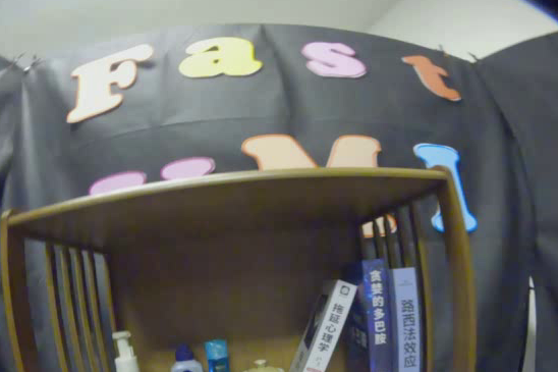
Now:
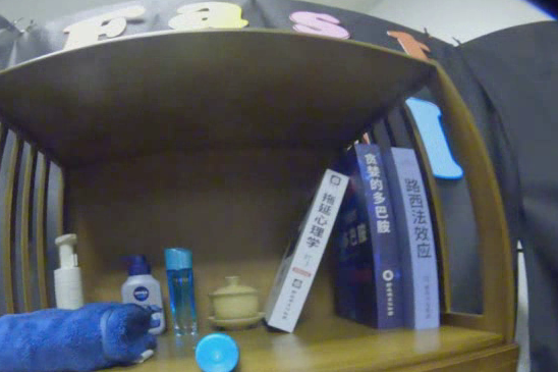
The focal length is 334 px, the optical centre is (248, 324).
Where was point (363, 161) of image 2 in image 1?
[368, 278]
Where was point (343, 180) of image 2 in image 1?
[351, 290]
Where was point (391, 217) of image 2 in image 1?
[387, 331]
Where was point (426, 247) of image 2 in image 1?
[412, 358]
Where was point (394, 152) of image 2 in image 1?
[395, 272]
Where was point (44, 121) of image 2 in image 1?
[82, 233]
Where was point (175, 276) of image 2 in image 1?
[215, 364]
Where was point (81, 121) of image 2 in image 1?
[118, 231]
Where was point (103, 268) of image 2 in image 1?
[151, 343]
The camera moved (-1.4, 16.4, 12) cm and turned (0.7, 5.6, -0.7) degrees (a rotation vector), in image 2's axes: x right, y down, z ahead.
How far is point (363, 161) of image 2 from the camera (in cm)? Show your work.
Match in image 1: (368, 278)
Lens distortion: too large to triangulate
Depth by eye ≈ 35.3 cm
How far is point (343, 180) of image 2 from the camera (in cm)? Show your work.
Match in image 1: (351, 290)
Lens distortion: too large to triangulate
Depth by eye ≈ 39.4 cm
